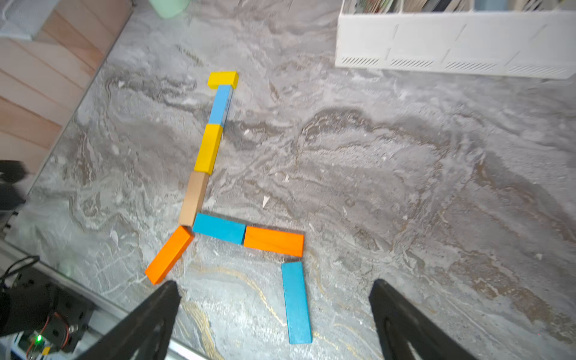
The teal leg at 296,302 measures 1.2 in across.
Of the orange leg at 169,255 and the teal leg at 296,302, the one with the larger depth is the orange leg.
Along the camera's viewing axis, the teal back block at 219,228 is 12.9 in out.
